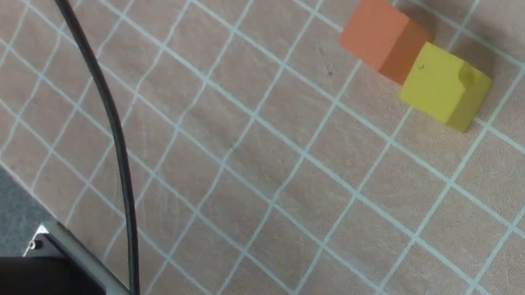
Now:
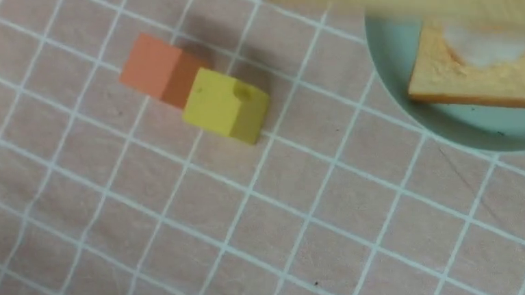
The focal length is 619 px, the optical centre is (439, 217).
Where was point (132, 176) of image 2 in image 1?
[332, 143]
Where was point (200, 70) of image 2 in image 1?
[426, 44]
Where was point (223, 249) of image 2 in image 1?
[413, 240]
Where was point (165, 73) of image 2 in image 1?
[388, 42]
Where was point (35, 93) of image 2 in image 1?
[248, 36]
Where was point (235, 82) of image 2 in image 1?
[462, 64]
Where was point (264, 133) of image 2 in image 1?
[478, 121]
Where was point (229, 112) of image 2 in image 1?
[450, 99]
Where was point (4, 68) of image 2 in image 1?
[221, 4]
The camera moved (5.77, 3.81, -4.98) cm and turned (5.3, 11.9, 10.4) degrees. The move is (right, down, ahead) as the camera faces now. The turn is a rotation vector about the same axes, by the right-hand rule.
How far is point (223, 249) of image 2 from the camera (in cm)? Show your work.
Match in image 1: (413, 240)
Lens distortion: small
Without the rotation = (413, 240) rotated by (-5.3, -11.9, -10.4) degrees = (291, 316)
Parallax in x = 291 − 223 = 68 px
Pixels from centre = 291 − 439 = -148 px
Depth = (focal length × move right − pixels from centre × move ahead) ÷ parallax = (619 × 5.77 − (-148) × (-4.98)) ÷ 68 = (3571.63 − 737.04) ÷ 68 = 2834.59 ÷ 68 = 41.7 cm
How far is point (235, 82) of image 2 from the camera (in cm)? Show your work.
Match in image 1: (462, 64)
Lens distortion: small
Without the rotation = (462, 64) rotated by (-5.3, -11.9, -10.4) degrees = (311, 131)
Parallax in x = 311 − 235 = 76 px
Pixels from centre = 311 − 439 = -128 px
Depth = (focal length × move right − pixels from centre × move ahead) ÷ parallax = (619 × 5.77 − (-128) × (-4.98)) ÷ 76 = (3571.63 − 637.44) ÷ 76 = 2934.19 ÷ 76 = 38.6 cm
